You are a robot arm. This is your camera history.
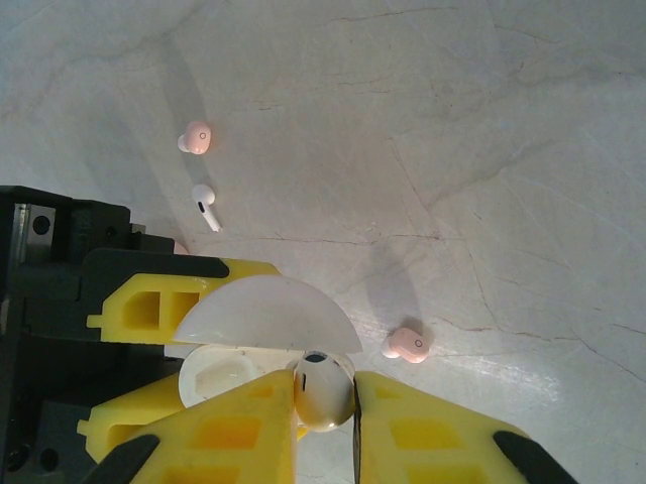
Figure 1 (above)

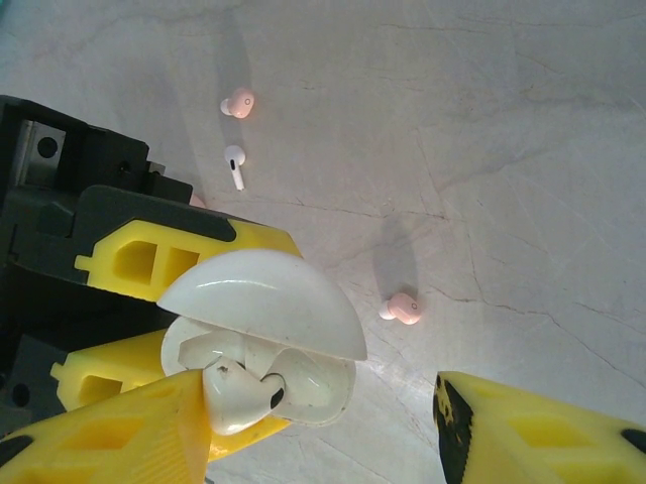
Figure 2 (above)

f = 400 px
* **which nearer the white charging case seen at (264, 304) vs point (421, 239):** the white charging case seen at (264, 304)
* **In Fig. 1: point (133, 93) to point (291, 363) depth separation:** 17.7 cm
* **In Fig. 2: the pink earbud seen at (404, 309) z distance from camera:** 25.1 cm
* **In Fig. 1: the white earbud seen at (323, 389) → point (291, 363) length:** 2.6 cm
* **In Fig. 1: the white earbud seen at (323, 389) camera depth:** 8.2 cm
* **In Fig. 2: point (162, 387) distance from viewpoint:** 8.1 cm
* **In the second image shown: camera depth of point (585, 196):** 21.9 cm
